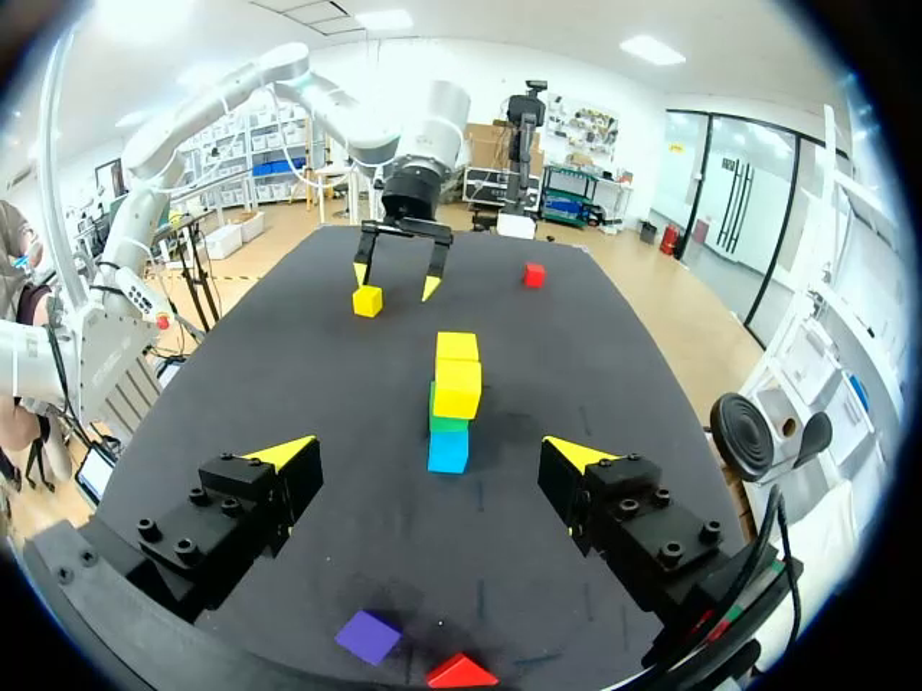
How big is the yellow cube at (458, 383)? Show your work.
Physical size ≈ 4.1 cm
Endpoints: (455, 418), (460, 361)
Size in pixels = √((460 − 455)² + (418 − 361)²) = 57 px
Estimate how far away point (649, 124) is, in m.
2.954
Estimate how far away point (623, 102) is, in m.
2.861
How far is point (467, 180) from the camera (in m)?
3.435
